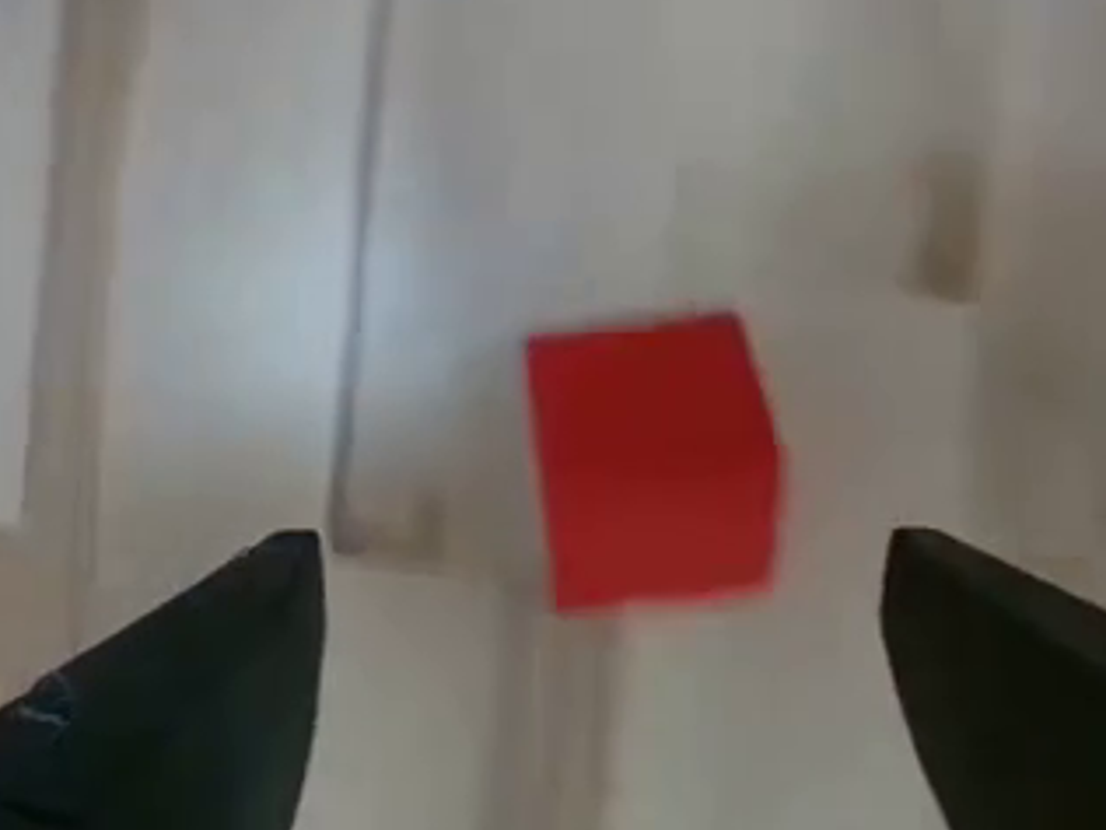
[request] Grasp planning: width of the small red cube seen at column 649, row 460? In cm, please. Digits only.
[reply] 3.3
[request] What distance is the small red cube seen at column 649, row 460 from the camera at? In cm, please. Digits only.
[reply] 14.9
